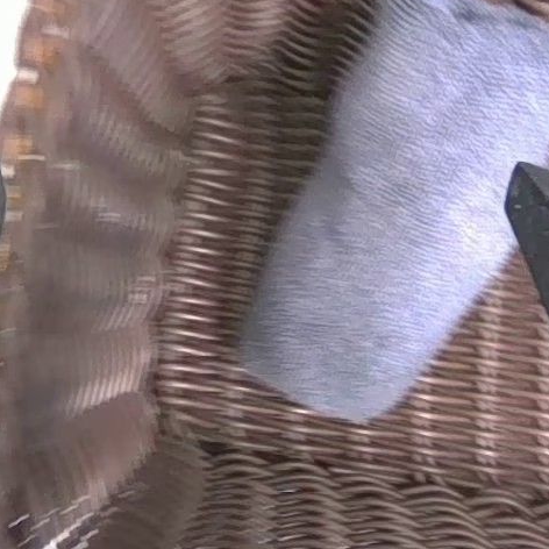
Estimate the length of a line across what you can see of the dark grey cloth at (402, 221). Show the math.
Real size ≈ 12.1 cm
Endpoints: (320, 410), (497, 6)
Size in pixels = √((497 - 320)² + (410 - 6)²) = 441 px
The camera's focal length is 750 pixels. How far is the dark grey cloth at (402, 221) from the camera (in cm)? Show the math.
Distance from the camera = focal length × real size / size in pixels = 750 × 12.1 / 441 = 20.6 cm
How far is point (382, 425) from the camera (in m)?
0.25
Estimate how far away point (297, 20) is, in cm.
23.7
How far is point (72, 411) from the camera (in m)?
0.20
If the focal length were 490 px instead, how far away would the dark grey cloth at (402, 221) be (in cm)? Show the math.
Distance from the camera = focal length × real size / size in pixels = 490 × 12.1 / 441 = 13.4 cm
